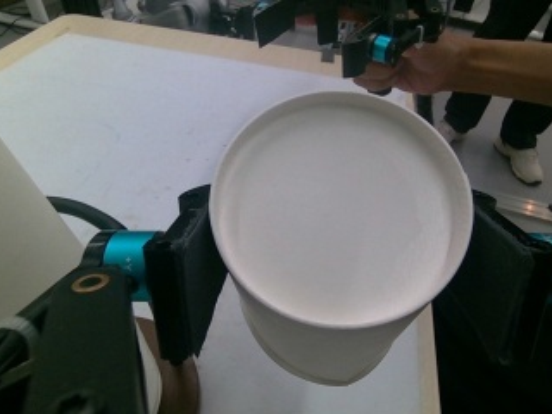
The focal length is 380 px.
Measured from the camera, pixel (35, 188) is 11.3 centimetres away.
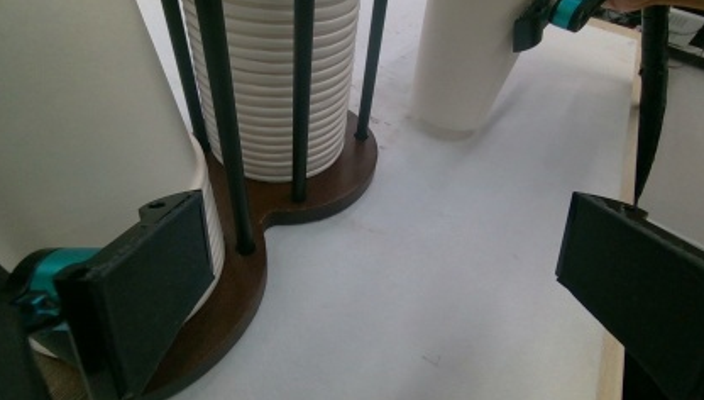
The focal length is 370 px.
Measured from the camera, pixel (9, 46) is 6.3 centimetres away.
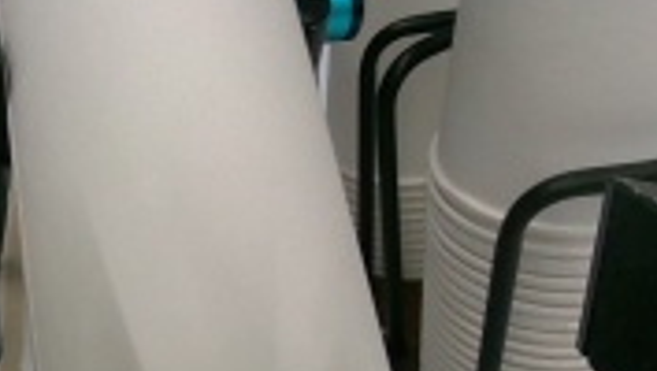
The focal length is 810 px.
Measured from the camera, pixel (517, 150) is 21.1 centimetres away.
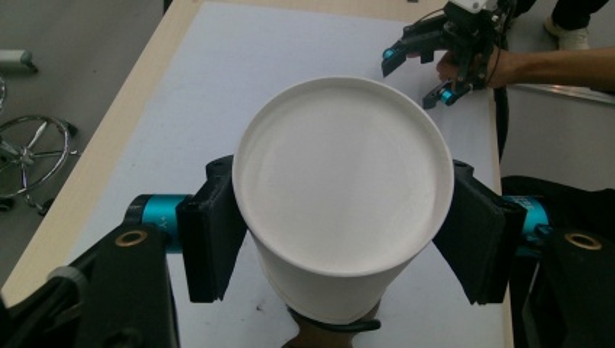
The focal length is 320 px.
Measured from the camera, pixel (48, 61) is 140.1 centimetres away.
